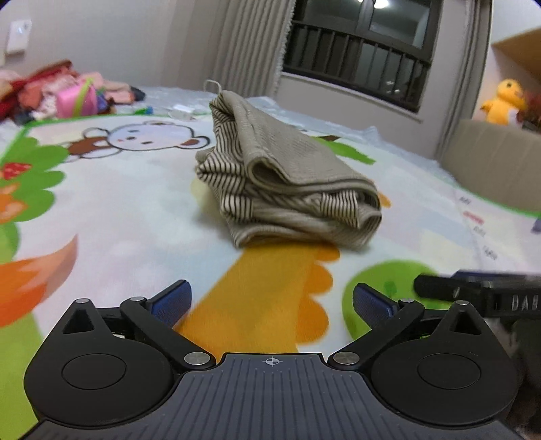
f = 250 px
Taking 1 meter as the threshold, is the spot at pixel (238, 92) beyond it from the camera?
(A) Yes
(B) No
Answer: A
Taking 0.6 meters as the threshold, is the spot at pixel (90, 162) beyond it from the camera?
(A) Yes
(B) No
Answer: B
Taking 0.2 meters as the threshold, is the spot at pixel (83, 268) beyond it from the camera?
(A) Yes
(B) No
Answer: B
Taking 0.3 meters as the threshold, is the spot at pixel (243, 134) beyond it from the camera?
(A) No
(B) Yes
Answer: A
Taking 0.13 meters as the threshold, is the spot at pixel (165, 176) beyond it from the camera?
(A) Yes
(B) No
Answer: A
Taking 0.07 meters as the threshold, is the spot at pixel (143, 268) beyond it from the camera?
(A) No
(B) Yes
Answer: B
